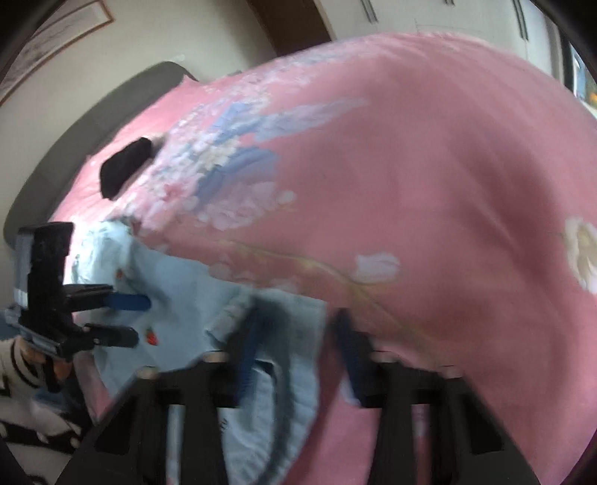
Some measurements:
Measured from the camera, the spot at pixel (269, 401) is 10.0 centimetres away.
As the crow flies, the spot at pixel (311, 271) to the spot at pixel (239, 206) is 11.9 centimetres.
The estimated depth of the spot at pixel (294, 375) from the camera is 10.5 centimetres.
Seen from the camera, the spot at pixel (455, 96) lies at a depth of 18.6 centimetres.
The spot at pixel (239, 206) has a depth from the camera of 22.6 centimetres.
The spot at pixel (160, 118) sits 88.8 centimetres from the camera.
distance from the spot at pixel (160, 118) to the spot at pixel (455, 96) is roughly 126.5 centimetres
